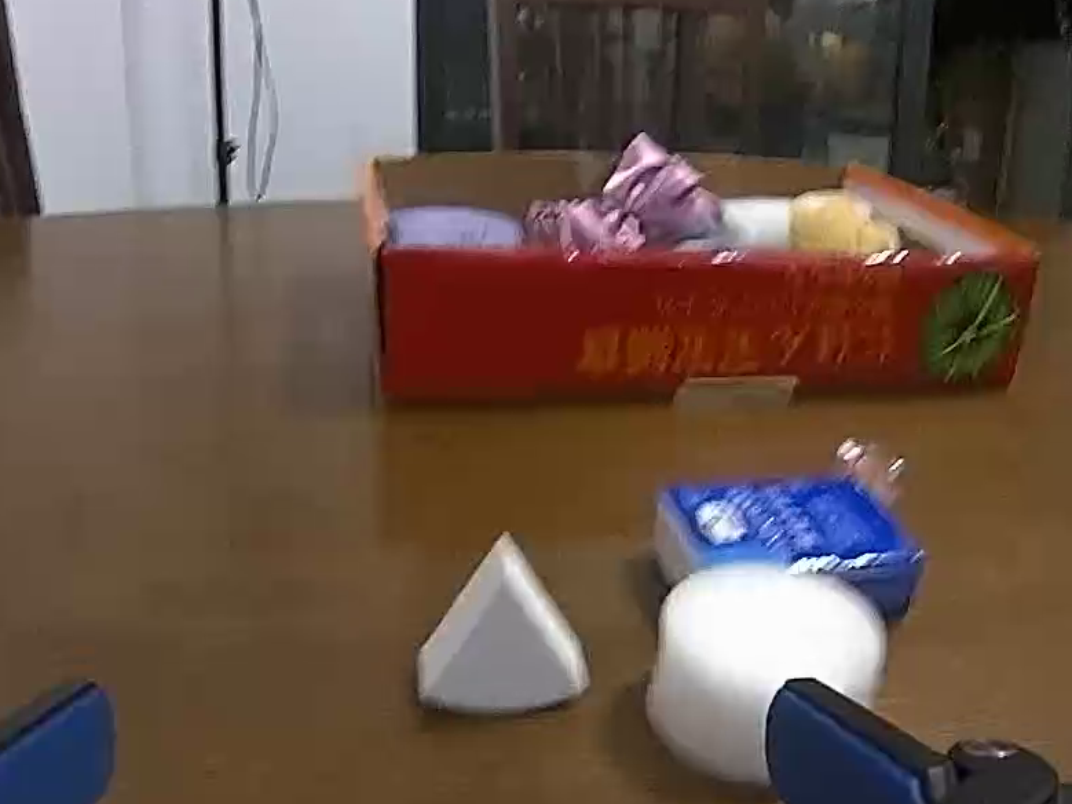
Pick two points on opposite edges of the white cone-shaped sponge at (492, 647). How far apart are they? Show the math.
Actual span ≈ 4.4 cm
Endpoints: (418, 696), (557, 605)
Apparent span = √((557 − 418)² + (696 − 605)²) = 166 px
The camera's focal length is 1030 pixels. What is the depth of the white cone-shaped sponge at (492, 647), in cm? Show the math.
Depth = focal length × actual span ÷ apparent span = 1030 × 4.4 ÷ 166 = 27.3 cm
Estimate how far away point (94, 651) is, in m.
0.290
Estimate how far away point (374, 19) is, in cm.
195.2
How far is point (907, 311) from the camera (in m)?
0.445
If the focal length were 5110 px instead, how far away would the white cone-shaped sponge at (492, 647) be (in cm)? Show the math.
Depth = focal length × actual span ÷ apparent span = 5110 × 4.4 ÷ 166 = 135.4 cm
